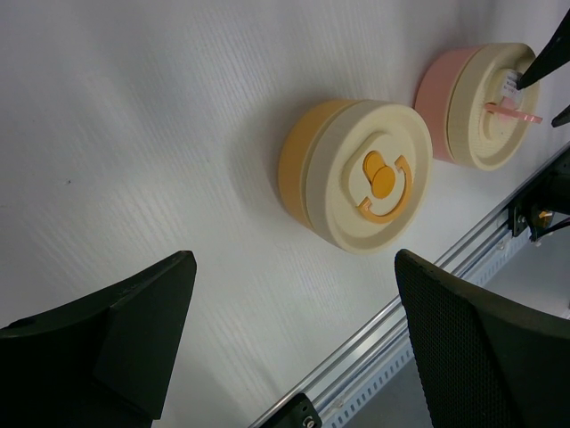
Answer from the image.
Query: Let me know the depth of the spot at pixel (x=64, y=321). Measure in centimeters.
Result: Approximately 7.5 centimetres.
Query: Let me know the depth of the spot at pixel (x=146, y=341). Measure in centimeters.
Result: Approximately 10.4 centimetres.
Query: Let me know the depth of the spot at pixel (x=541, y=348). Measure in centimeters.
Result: Approximately 6.0 centimetres.
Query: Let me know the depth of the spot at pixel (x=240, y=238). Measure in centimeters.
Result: Approximately 28.1 centimetres.
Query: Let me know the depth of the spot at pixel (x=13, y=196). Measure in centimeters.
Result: Approximately 19.0 centimetres.
